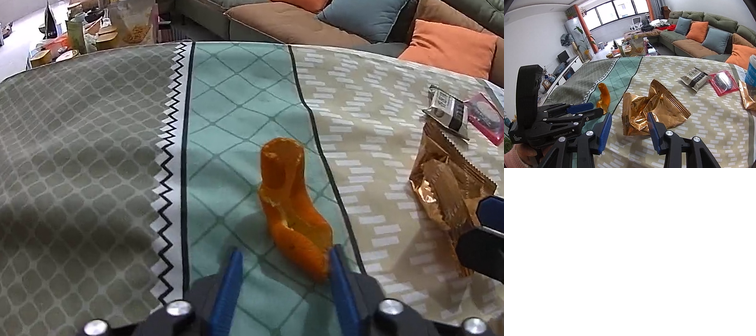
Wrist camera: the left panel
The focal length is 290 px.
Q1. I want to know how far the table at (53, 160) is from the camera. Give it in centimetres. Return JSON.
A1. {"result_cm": 12.1}

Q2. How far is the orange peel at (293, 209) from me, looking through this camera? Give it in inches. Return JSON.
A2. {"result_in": 5.3}

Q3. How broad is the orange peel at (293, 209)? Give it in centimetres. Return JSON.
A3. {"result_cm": 2.4}

